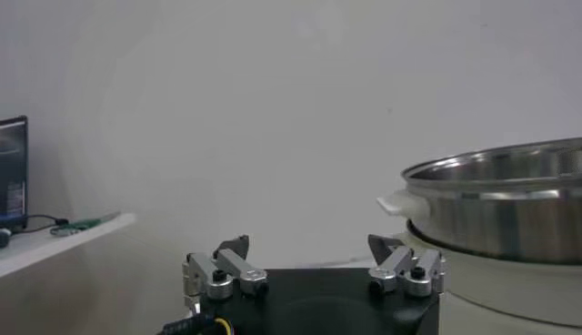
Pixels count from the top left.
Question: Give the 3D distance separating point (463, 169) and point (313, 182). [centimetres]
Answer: 30.9 cm.

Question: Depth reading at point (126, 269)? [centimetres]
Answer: 73.0 cm.

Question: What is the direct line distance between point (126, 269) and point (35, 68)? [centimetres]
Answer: 53.2 cm.

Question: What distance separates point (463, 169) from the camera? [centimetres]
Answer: 47.5 cm.

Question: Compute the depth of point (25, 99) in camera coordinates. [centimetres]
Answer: 72.2 cm.

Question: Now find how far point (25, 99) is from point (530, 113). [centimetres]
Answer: 116.7 cm.

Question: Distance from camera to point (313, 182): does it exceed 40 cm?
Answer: Yes.

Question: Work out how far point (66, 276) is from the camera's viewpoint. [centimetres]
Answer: 74.3 cm.

